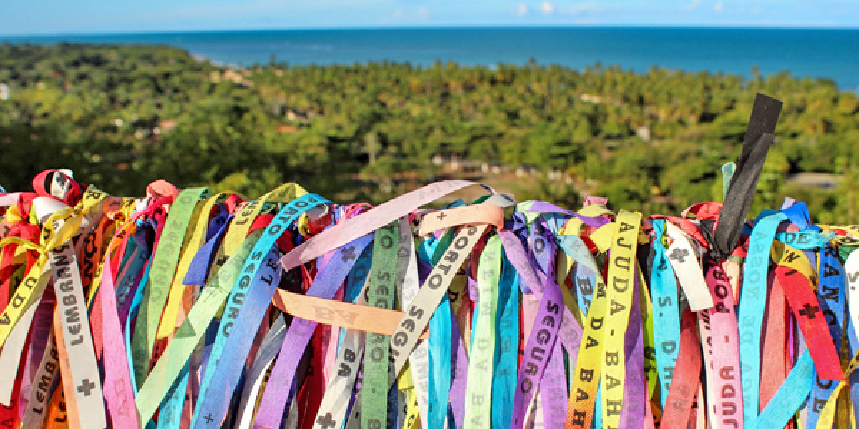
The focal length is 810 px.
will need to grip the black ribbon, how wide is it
0.9 cm
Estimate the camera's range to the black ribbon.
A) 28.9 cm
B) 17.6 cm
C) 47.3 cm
A)
